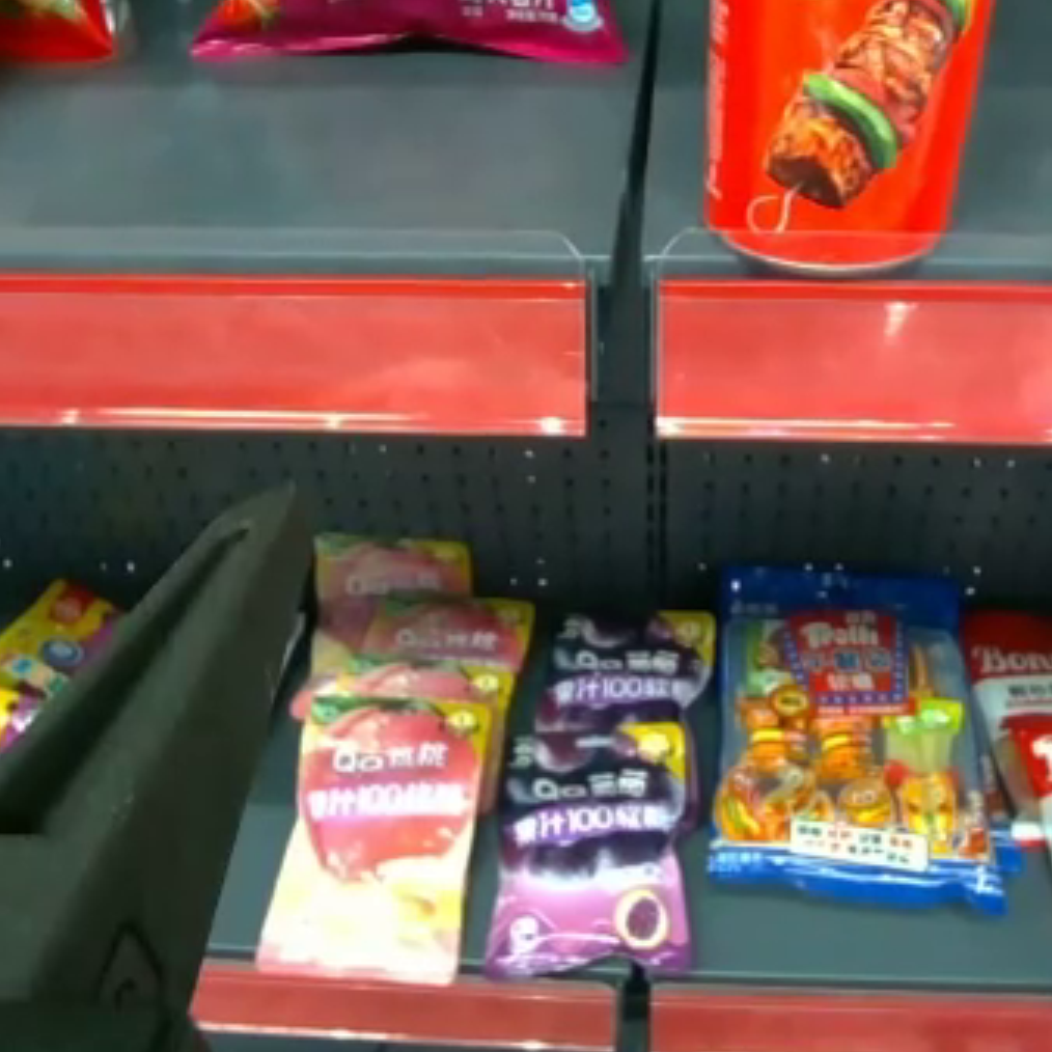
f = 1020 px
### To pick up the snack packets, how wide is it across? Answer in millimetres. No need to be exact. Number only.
151

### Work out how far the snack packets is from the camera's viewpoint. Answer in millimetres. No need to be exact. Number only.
607

